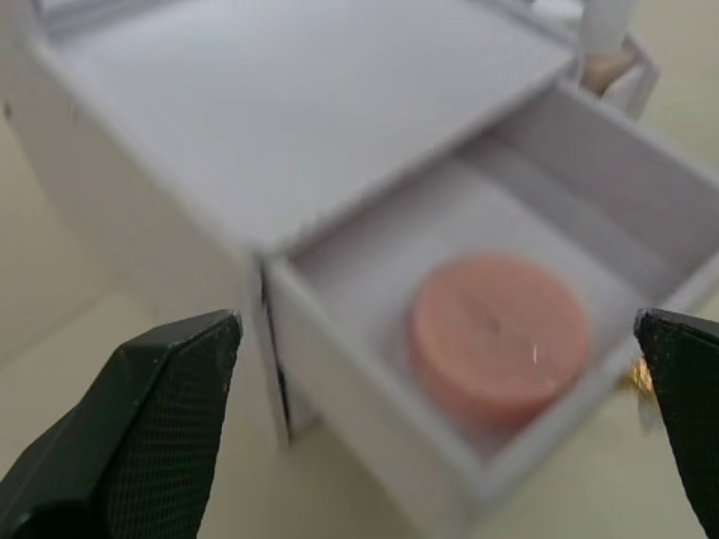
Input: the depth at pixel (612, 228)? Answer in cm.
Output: Pixel (612, 228) is at a depth of 22 cm.
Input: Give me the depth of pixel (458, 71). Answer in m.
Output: The estimated depth of pixel (458, 71) from the camera is 0.21 m.
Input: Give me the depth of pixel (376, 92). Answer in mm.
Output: Pixel (376, 92) appears at a camera distance of 198 mm.
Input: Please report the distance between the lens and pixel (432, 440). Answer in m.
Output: The depth of pixel (432, 440) is 0.13 m.
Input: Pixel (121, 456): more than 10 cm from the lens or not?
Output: nope
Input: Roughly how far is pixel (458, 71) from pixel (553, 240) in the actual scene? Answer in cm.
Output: distance from pixel (458, 71) to pixel (553, 240) is roughly 7 cm
